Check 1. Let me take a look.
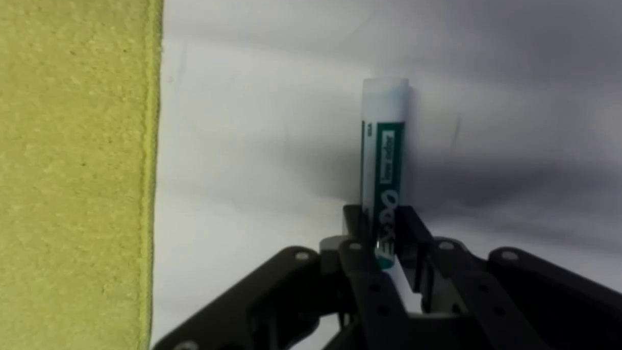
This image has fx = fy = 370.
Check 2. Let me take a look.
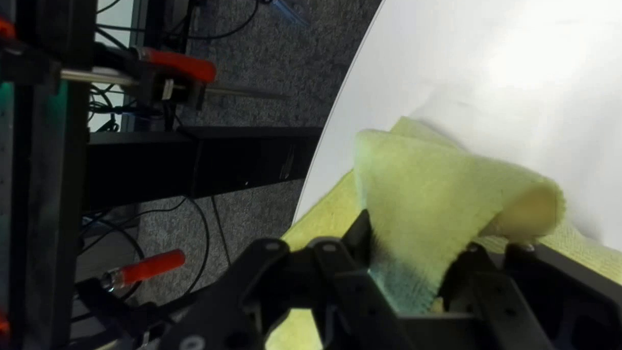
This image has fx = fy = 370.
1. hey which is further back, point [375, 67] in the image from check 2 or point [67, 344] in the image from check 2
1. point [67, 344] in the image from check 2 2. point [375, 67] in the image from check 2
1
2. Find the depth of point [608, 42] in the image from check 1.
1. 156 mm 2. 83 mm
1
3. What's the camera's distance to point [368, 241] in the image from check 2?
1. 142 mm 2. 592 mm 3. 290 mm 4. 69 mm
1
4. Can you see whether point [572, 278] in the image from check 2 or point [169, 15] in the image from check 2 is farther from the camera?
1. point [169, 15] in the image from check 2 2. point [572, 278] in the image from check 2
1
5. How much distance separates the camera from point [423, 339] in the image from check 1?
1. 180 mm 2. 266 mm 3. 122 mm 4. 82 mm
4
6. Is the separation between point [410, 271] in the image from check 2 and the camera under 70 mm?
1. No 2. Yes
1
